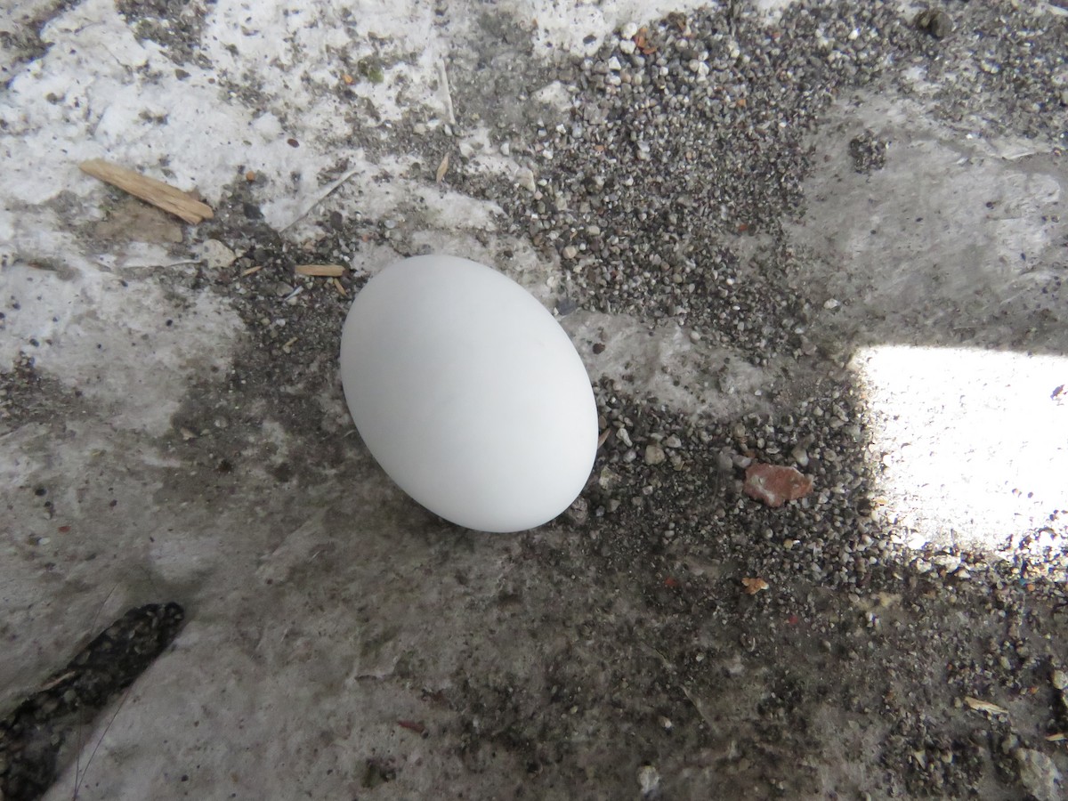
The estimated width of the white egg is 28 mm.
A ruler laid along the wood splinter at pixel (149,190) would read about 21 mm.
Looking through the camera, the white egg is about 84 mm away.
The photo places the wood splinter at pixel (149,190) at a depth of 106 mm.
